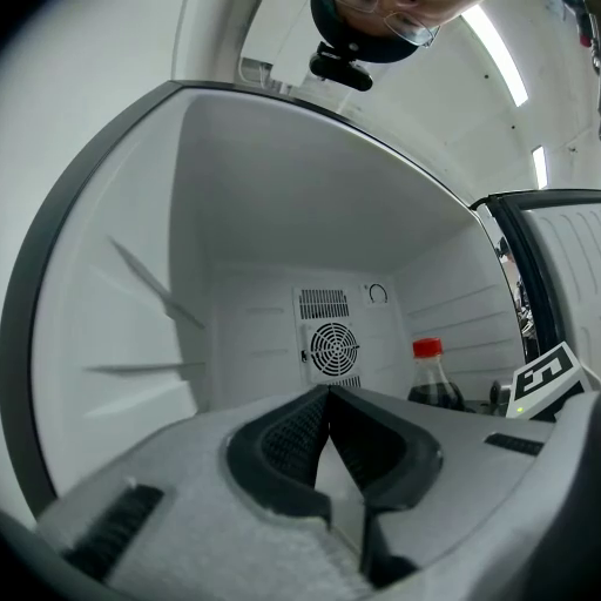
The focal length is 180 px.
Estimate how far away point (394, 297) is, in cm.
35.5
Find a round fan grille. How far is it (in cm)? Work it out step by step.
Position in the image: (332, 343)
Opposite edges: (333, 323), (333, 376)
Size in the image = 376 - 323 = 53 px
True size ~ 8.0 cm
Depth = focal length * true size / size in the image = 180 * 8.0 / 53 = 27.2 cm
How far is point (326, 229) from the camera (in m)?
0.201
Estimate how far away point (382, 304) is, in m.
0.335
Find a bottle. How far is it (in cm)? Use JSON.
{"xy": [432, 389], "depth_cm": 14.2}
